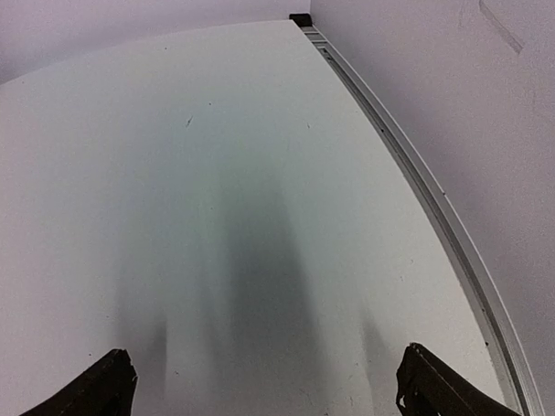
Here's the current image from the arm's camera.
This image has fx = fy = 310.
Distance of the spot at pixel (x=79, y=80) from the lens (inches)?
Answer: 10.8in
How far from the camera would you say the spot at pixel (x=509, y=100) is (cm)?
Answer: 14.1cm
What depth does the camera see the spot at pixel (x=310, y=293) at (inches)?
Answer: 6.0in
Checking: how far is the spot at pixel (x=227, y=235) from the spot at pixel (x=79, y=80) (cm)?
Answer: 26.2cm
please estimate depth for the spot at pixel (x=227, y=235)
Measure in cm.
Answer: 17.1cm
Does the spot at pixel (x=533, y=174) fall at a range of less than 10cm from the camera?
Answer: no
